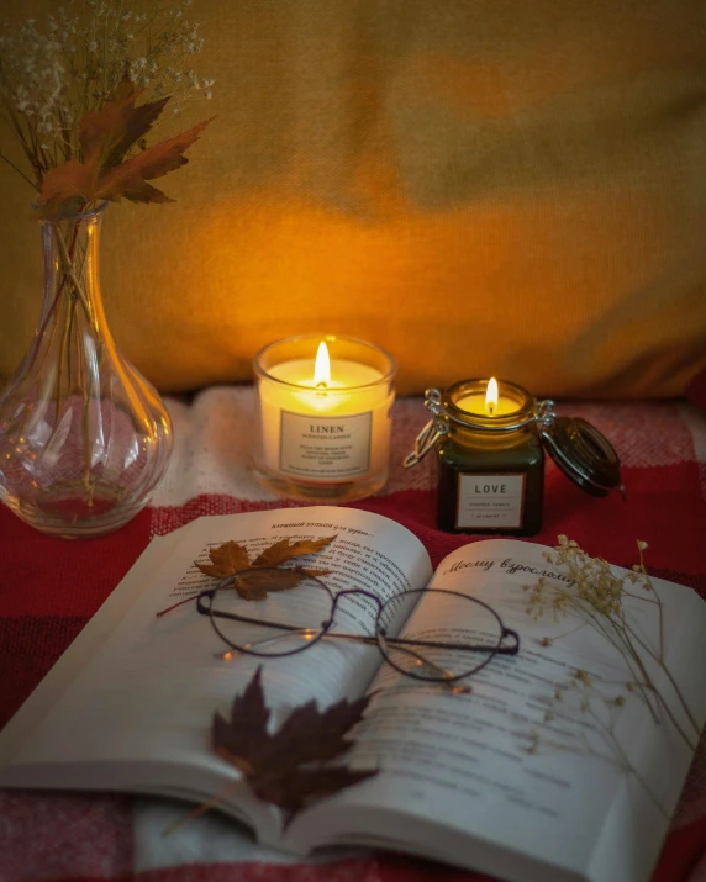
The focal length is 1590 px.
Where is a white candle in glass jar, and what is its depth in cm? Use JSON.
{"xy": [325, 420], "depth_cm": 82.6}
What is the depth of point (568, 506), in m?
0.843
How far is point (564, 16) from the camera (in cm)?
86.7
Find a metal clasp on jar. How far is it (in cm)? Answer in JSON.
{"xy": [444, 428], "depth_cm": 80.6}
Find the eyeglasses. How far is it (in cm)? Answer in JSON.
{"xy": [354, 607], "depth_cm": 69.8}
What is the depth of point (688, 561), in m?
0.784
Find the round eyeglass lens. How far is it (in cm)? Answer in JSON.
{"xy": [270, 611], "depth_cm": 69.2}
